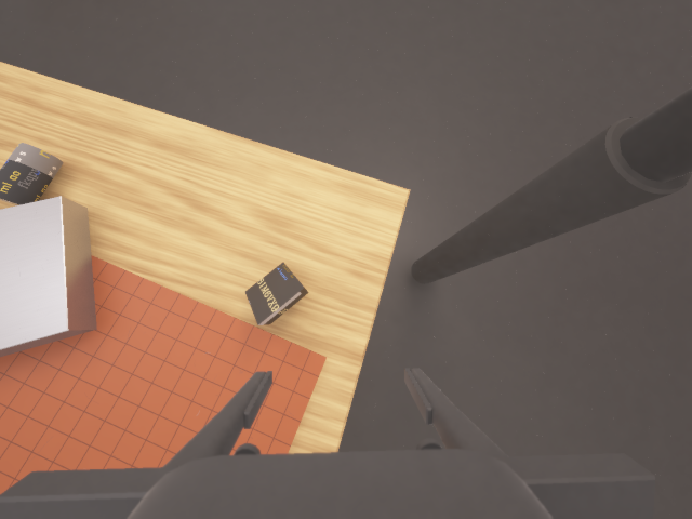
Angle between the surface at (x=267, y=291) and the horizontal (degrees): 44 deg
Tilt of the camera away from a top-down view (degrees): 14 deg
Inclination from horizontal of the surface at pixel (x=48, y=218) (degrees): 0 deg
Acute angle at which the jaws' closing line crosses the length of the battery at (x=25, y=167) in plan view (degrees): 74 deg
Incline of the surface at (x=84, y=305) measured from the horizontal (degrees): 90 deg
